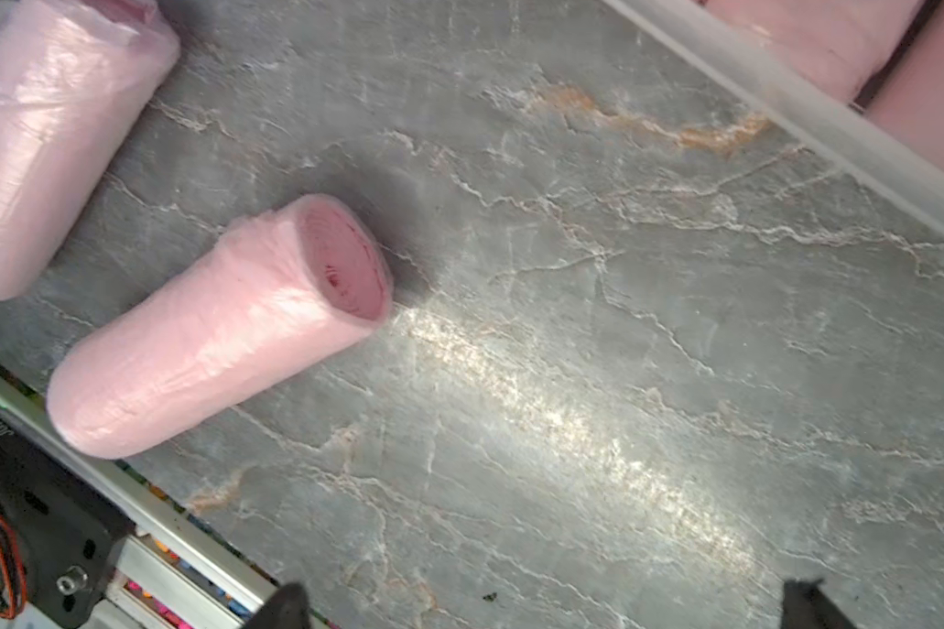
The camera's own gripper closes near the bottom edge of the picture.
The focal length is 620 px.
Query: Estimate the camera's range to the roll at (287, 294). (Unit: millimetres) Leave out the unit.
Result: 207
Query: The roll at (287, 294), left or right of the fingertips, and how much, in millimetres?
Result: left: 85
